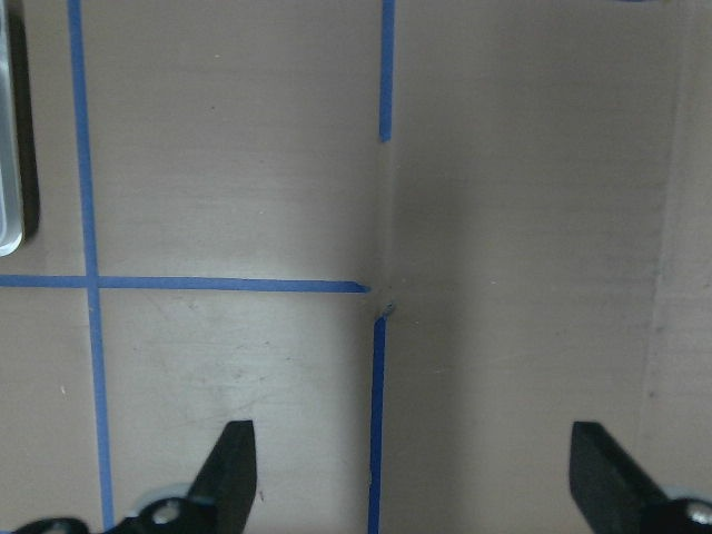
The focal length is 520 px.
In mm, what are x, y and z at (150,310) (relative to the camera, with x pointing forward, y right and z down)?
(429, -173, 35)

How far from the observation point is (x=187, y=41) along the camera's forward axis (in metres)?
0.401

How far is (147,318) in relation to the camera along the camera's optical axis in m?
0.430

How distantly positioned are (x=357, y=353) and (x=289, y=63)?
24.2 centimetres

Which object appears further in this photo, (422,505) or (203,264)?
(422,505)

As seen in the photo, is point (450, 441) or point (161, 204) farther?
point (450, 441)

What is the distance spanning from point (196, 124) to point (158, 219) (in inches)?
3.26

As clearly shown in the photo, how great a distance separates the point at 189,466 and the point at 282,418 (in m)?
0.091

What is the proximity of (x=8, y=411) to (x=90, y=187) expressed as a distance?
204 millimetres

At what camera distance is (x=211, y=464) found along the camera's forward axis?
0.123 meters

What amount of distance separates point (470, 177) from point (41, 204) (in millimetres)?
347

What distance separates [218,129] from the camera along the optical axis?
0.411 metres

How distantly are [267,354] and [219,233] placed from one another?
10.9 centimetres

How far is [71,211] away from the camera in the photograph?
41.5 cm

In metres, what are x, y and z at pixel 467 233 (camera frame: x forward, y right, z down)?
(0.431, 0.091, -0.030)

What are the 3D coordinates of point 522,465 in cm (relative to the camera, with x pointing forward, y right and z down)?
(46.2, 14.6, 17.6)

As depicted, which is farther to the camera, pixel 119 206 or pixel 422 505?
pixel 422 505

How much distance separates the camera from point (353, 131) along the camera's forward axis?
416 mm

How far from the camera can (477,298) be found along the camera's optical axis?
43.9cm

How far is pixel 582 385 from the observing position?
45.4 cm

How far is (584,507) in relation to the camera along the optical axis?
0.136 metres
